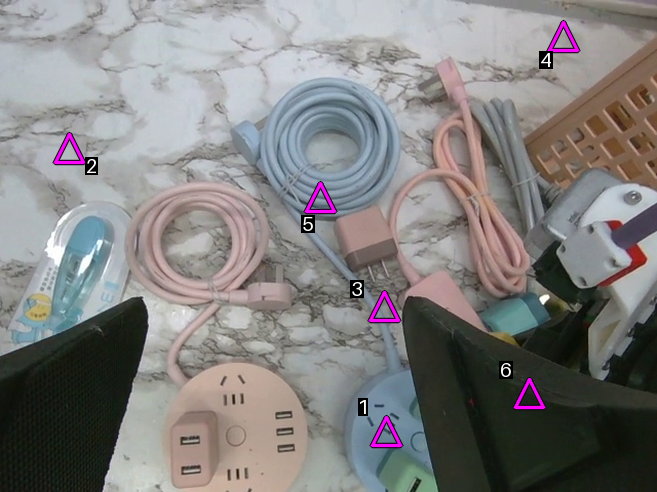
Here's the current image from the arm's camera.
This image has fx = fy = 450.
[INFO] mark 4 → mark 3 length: 343 millimeters
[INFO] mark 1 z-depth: 341 millimeters
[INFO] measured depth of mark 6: 75 millimeters
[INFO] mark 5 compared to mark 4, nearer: mark 5
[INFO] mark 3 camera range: 391 millimeters
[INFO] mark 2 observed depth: 379 millimeters
